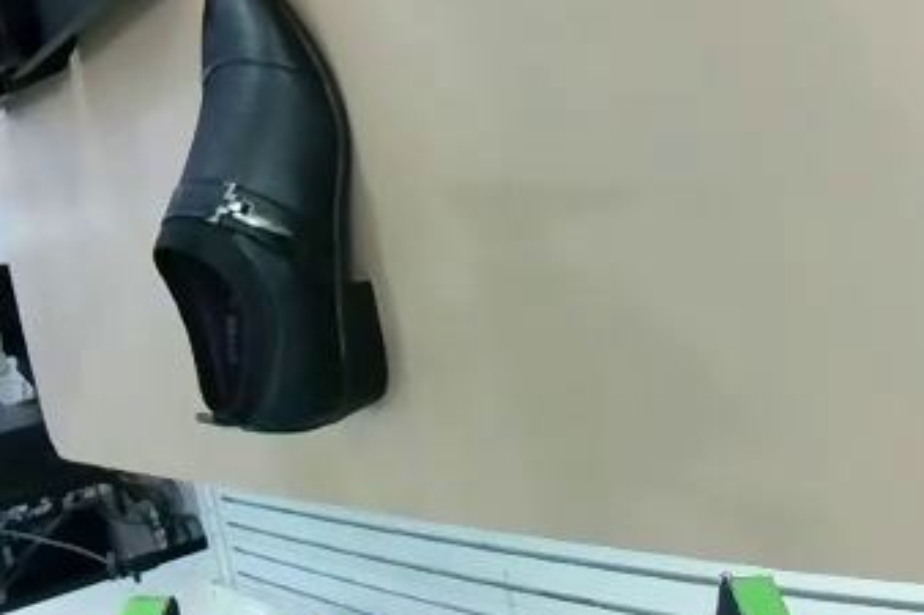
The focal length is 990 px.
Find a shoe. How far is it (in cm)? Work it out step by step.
Pixel: (255, 230)
Endpoints: (169, 214), (347, 185)
Span in pixels = sqrt((347 - 169)**2 + (214 - 185)**2) = 180 px
Real span ~ 9.9 cm
Depth = focal length * real span / span in pixels = 990 * 9.9 / 180 = 54.5 cm
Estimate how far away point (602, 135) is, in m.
0.411
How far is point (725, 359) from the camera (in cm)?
38.8
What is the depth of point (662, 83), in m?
0.383
